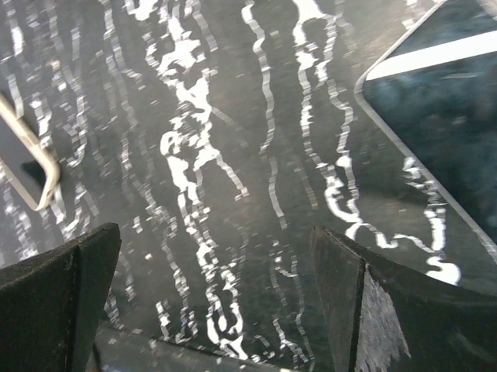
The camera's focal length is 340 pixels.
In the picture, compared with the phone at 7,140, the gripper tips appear lower.
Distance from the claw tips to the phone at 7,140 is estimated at 0.385 m.
